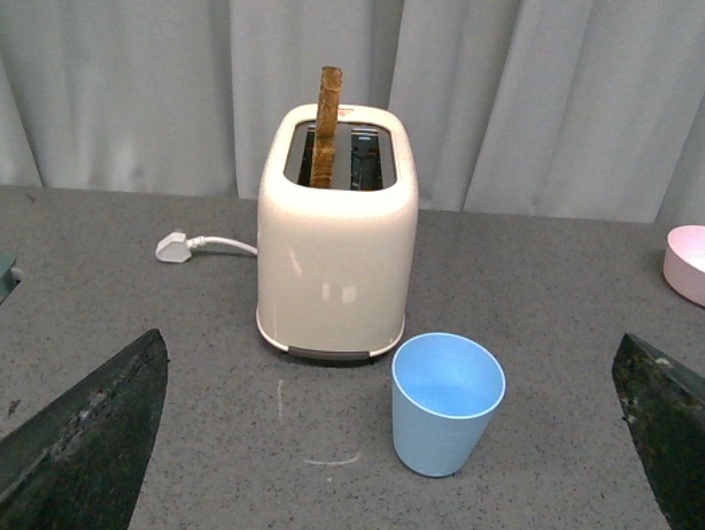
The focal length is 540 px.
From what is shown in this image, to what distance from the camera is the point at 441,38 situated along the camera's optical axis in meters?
0.598

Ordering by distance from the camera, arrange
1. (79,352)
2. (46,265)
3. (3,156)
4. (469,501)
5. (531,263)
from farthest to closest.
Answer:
1. (3,156)
2. (531,263)
3. (46,265)
4. (79,352)
5. (469,501)

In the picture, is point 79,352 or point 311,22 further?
point 311,22

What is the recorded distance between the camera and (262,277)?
1.459 feet

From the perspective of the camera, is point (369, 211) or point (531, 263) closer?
point (369, 211)

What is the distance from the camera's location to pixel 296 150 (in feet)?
1.510

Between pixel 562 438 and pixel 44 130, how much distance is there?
27.71 inches

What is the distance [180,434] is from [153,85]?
43.0cm

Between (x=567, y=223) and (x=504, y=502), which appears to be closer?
(x=504, y=502)

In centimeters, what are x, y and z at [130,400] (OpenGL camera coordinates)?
(-3.5, -2.1, -8.3)

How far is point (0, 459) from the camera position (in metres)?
0.066

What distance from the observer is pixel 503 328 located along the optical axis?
53.7 centimetres

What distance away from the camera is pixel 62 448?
0.068 m

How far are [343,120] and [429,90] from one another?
169 millimetres

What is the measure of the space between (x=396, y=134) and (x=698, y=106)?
0.430m

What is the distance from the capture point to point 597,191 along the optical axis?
0.706m

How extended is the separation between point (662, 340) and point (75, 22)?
732 mm

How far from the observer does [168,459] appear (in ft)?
1.278

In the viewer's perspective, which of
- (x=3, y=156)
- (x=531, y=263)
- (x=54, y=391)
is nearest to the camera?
(x=54, y=391)

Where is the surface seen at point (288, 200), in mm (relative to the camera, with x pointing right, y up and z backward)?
(-47, 48, -395)

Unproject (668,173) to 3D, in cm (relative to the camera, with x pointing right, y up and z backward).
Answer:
(40.7, 11.8, -69.4)

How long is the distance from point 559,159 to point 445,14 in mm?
239

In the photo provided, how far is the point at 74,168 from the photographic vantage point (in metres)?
0.718
